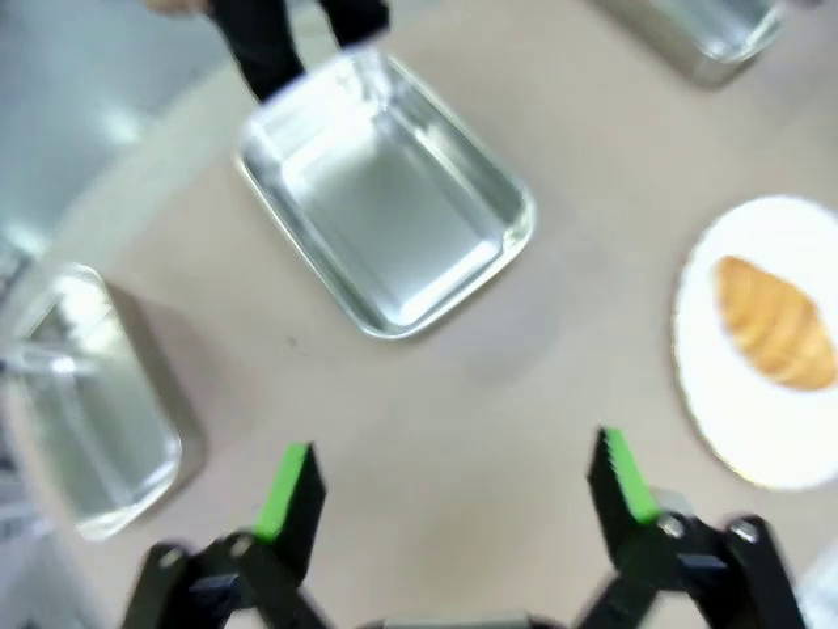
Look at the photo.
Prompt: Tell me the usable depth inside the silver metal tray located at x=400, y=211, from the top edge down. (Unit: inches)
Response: 2.0 in

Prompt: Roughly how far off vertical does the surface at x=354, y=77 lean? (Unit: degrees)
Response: 19 deg

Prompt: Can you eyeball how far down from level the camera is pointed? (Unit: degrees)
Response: 80 deg

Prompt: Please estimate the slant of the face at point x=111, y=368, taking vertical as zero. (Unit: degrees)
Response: 89 deg

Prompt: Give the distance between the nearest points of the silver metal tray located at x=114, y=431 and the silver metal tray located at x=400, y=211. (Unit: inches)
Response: 5.2 in

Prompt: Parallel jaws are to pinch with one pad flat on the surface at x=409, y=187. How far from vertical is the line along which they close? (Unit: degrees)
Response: 1 deg

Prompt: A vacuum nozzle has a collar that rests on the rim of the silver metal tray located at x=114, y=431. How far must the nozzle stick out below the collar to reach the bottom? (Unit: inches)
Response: 2.0 in

